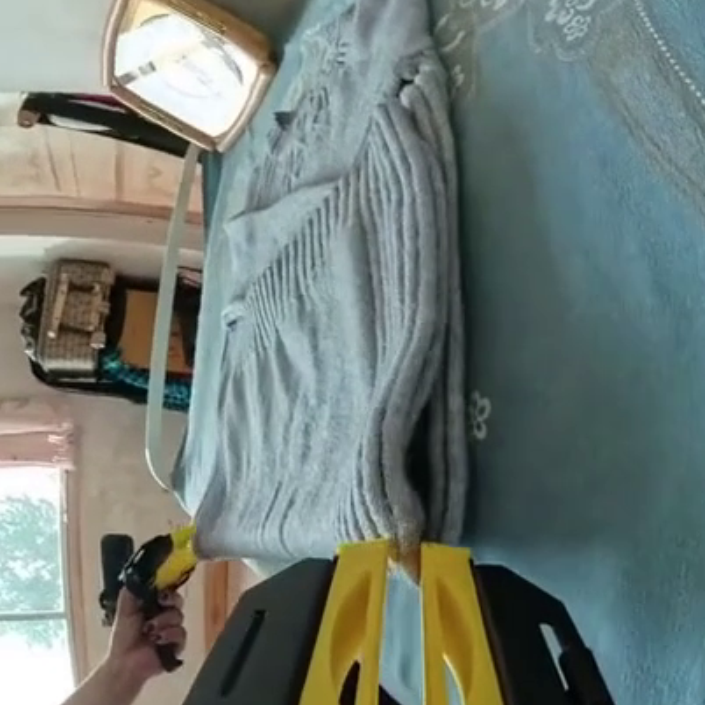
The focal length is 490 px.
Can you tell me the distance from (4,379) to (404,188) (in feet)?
10.102

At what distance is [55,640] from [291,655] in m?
3.648

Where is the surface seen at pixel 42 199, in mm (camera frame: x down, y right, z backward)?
(-709, -1196, -1811)

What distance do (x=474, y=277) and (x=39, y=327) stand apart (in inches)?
93.55

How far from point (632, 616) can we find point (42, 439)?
3.156 metres

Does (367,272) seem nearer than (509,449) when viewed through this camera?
No

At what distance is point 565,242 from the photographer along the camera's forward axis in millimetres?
197

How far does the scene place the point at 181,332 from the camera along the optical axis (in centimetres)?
243.4

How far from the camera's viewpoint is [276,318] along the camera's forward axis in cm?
47.8

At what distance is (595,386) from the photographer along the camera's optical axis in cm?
16.5

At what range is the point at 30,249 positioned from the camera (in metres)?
2.038

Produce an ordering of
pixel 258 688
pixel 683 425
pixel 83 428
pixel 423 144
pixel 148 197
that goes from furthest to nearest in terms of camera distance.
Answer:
pixel 83 428
pixel 148 197
pixel 423 144
pixel 683 425
pixel 258 688

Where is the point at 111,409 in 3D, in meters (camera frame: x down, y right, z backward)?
(0.246, -1.439, -2.811)

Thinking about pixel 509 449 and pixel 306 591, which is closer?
pixel 306 591

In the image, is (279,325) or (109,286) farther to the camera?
(109,286)

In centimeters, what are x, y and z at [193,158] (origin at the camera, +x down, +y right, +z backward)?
(-48.7, -37.3, -118.1)

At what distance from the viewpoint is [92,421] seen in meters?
2.757

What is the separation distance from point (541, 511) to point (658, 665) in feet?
0.241

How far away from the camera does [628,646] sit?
0.379ft

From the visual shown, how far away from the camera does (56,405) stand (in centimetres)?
267.4

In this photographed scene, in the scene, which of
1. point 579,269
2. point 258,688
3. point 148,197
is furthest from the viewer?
point 148,197

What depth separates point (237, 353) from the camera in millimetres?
611

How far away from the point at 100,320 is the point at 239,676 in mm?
2408
